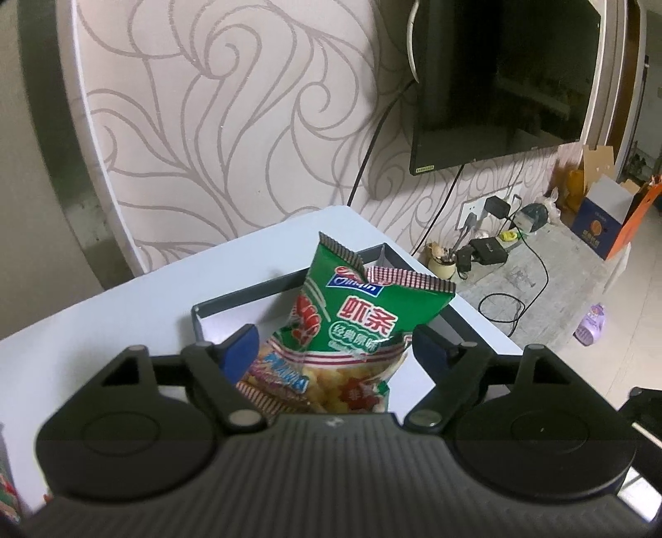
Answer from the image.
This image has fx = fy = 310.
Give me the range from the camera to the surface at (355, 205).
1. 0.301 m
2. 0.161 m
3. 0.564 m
3
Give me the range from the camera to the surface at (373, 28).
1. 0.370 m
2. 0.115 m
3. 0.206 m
1
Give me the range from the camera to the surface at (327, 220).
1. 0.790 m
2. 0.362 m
2
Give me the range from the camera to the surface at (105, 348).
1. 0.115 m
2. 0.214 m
2
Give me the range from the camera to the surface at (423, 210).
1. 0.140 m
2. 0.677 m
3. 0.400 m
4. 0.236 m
2
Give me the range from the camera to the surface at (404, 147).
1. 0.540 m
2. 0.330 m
1
